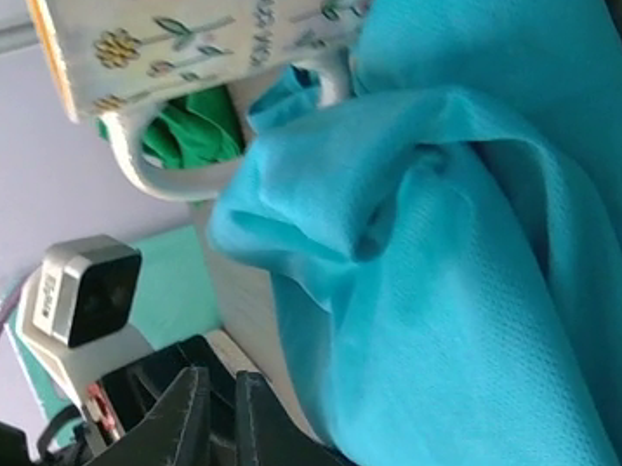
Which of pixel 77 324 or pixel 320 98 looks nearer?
pixel 320 98

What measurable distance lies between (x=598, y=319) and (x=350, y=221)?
0.059 meters

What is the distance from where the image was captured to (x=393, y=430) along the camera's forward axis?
192mm

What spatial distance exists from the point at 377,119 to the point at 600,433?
8.4 centimetres

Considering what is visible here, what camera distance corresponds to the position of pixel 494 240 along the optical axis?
0.153m

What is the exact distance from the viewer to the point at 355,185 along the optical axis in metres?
0.162

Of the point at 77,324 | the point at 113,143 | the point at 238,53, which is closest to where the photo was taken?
the point at 238,53

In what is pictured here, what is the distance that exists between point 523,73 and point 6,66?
2.303ft

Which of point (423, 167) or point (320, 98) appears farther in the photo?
point (320, 98)

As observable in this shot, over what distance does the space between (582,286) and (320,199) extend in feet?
0.201

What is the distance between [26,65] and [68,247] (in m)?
0.542

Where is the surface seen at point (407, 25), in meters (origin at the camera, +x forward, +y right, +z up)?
(0.186, 0.024, 0.054)

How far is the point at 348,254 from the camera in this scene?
170 millimetres

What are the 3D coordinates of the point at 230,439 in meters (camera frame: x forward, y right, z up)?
(0.268, -0.033, -0.083)

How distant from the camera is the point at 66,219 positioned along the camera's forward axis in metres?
0.777

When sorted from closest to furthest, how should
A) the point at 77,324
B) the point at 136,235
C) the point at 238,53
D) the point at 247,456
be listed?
the point at 247,456, the point at 238,53, the point at 77,324, the point at 136,235

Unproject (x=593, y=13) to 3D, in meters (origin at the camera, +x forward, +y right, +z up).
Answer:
(0.159, 0.061, 0.047)

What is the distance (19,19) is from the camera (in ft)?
2.353

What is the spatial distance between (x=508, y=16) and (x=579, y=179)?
0.043m

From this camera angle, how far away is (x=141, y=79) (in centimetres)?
18.5

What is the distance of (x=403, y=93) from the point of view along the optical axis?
0.166m

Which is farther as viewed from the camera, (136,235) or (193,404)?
(136,235)

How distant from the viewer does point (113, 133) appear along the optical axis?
0.218m
